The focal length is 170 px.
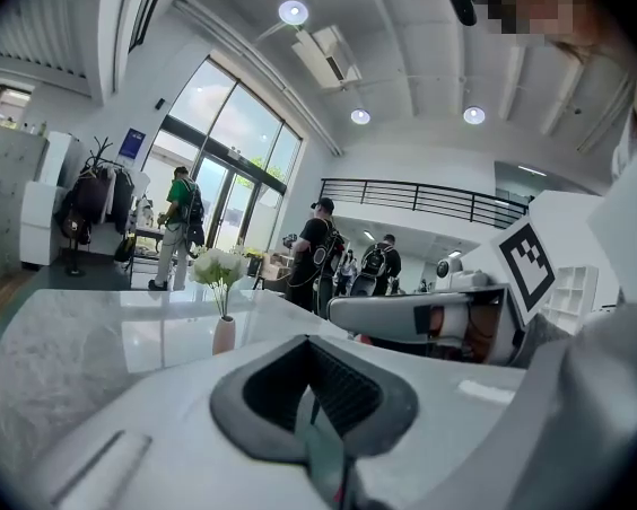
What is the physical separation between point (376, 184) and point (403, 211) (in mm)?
1123

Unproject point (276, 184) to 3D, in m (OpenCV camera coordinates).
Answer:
(-1.137, -1.933, 4.338)

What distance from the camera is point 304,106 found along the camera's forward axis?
346.1 centimetres

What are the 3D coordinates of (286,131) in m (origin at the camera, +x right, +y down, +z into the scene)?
(-0.864, -3.528, 4.140)

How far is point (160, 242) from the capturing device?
1.940 metres

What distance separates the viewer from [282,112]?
3.621 m

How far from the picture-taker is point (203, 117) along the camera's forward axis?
2371 mm

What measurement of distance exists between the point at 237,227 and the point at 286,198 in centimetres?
159.2

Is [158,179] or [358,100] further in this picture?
[358,100]

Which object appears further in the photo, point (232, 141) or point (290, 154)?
point (290, 154)

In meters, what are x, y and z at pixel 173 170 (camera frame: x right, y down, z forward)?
(-2.659, -1.566, 2.319)

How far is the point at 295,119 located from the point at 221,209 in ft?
10.391

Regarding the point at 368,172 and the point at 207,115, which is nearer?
the point at 207,115

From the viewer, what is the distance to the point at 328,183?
5.299 meters

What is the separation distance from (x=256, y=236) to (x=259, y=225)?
305 millimetres

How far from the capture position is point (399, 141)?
436.1 cm

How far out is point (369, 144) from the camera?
4778 millimetres

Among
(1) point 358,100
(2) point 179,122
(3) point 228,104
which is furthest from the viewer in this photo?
(1) point 358,100

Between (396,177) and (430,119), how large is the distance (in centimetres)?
237.0

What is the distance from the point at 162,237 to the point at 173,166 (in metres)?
1.618

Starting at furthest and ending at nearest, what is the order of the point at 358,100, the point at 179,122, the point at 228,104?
the point at 358,100, the point at 228,104, the point at 179,122

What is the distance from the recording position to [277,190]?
4.424 metres

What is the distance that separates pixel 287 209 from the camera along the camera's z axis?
4.538m
